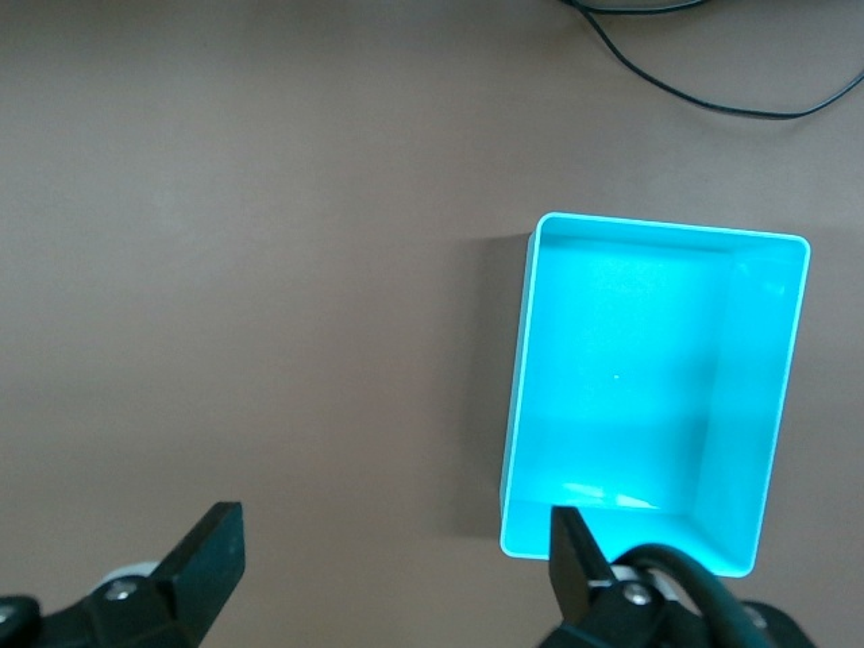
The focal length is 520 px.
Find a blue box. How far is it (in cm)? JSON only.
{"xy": [658, 327], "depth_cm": 55.7}
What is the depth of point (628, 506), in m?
0.585
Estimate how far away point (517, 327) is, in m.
0.561
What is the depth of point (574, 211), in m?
0.544
